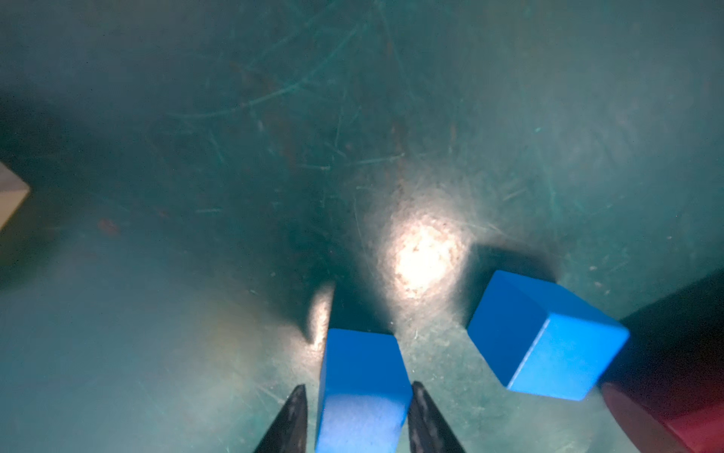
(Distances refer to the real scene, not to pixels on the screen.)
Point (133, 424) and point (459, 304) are 0.160 m apart.
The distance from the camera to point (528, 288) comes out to 0.092 m.
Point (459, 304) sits 0.107 m from the camera.
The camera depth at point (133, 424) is 0.120 m.
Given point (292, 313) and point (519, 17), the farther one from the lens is point (292, 313).
